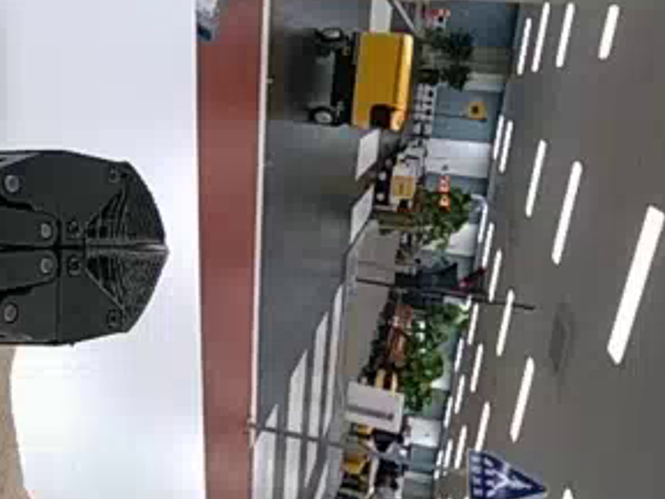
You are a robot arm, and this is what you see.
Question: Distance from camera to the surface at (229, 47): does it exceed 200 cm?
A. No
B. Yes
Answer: B

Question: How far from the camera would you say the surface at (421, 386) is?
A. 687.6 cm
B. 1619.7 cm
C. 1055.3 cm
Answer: C

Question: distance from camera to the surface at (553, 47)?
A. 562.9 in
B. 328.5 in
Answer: B

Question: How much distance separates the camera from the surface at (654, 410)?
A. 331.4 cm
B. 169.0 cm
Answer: A

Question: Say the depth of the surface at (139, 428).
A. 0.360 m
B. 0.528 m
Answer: B

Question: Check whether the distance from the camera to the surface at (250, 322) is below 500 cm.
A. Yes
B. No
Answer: A

